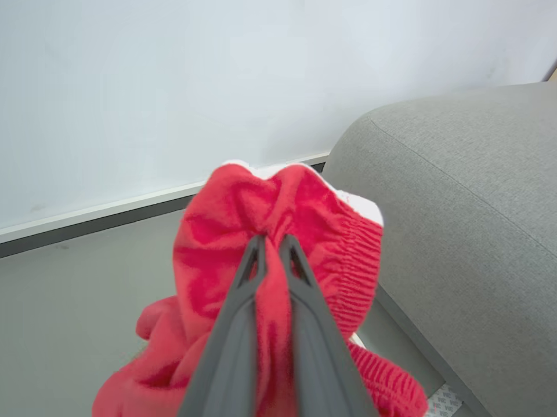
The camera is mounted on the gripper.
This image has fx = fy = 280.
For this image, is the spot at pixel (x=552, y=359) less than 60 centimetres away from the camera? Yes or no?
Yes
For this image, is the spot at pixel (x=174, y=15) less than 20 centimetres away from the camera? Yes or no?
No
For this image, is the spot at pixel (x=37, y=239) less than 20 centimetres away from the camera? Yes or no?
No
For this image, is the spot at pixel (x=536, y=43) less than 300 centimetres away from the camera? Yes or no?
Yes
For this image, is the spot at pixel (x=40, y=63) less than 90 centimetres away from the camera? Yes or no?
Yes
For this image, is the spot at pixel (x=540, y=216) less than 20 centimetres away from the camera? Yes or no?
No
